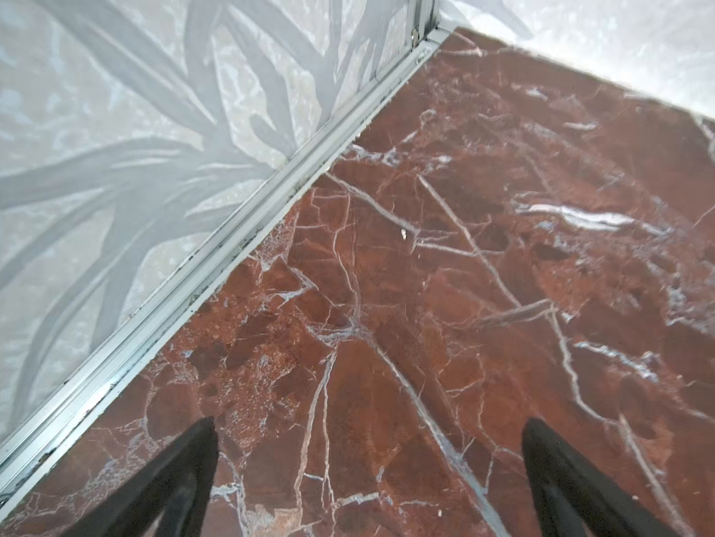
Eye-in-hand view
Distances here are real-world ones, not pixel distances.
point-to-point distance point column 471, row 338–point column 231, row 215 - 26 cm.
depth reading for point column 701, row 232 - 24 cm.
farthest of point column 231, row 215 and point column 471, row 338 - Point column 231, row 215.
point column 376, row 22 or point column 371, row 355 in front - Point column 371, row 355.
point column 629, row 42 camera depth - 32 cm.
depth to point column 511, row 113 - 31 cm.
point column 371, row 355 to point column 629, row 42 straight line - 43 cm.
